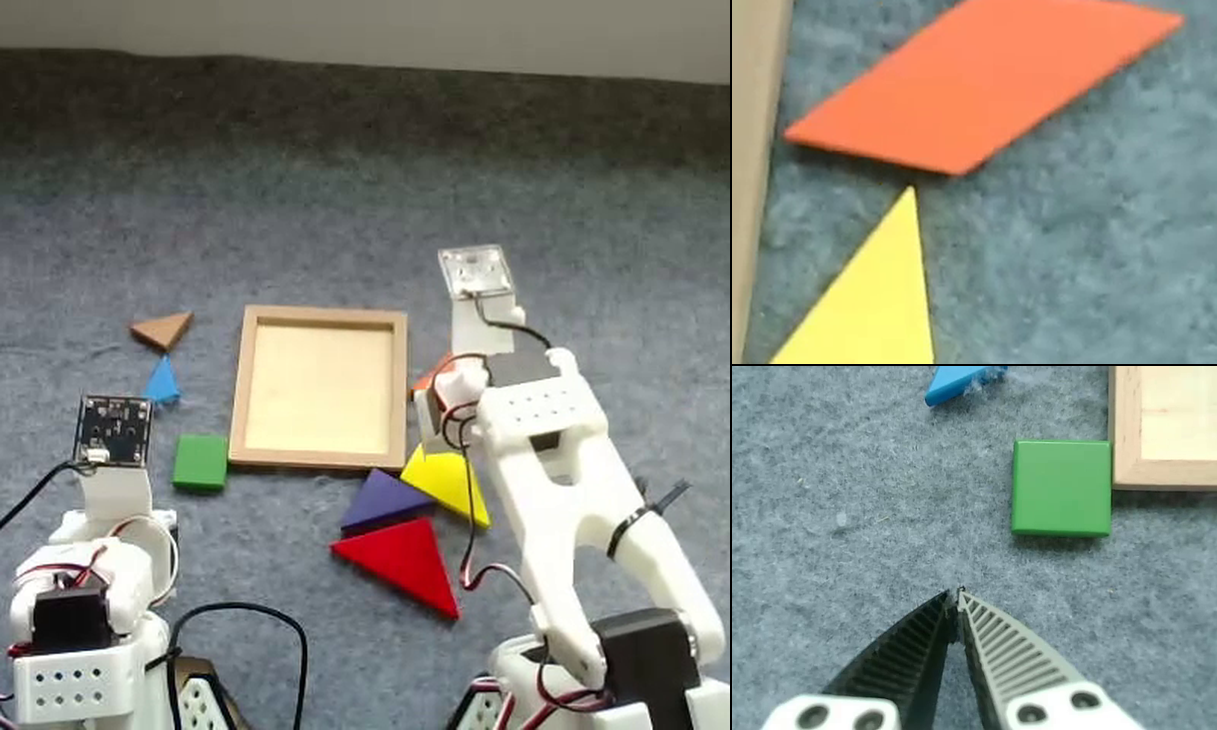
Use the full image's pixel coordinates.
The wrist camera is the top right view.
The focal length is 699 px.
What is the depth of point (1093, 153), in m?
0.138
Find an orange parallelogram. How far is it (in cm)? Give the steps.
Location: (984, 73)
Edges: (941, 14), (1022, 133)
Size in the image = √((1022 − 941)² + (133 − 14)²) = 144 px
True size ≈ 2.6 cm
Distance = focal length × true size / size in the image = 699 × 2.6 / 144 = 12.6 cm
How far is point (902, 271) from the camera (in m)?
0.140
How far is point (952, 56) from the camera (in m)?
0.127
